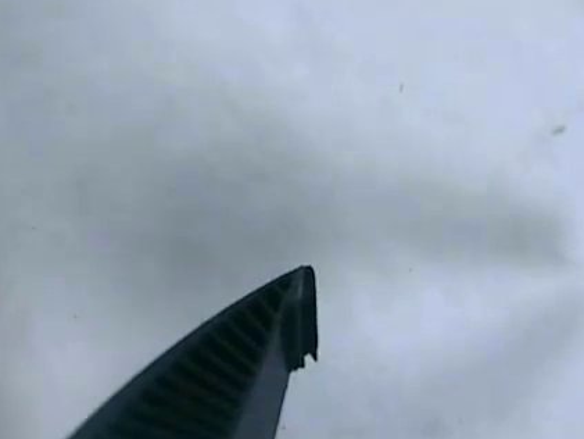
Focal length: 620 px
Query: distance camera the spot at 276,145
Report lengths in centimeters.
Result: Around 12.4 cm
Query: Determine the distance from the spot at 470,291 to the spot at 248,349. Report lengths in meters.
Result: Around 0.056 m
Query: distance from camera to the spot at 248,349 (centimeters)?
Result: Around 10.2 cm
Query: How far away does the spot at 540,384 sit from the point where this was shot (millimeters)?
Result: Around 144 mm
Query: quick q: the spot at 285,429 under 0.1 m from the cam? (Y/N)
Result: N
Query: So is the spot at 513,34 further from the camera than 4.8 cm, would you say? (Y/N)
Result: Y
